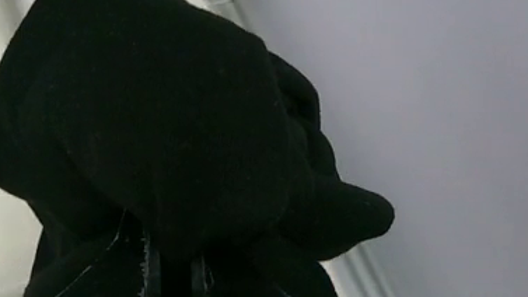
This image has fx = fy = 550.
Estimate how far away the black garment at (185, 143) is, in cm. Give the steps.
True size: about 6.1 cm
Endpoints: (184, 1), (186, 258)
Apparent size = sqrt((186 - 184)^2 + (258 - 1)^2) = 257 px
Distance = focal length * true size / apparent size = 550 * 6.1 / 257 = 13.1 cm
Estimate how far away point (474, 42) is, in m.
0.474
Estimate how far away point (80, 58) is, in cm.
13.0
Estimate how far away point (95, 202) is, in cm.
13.1
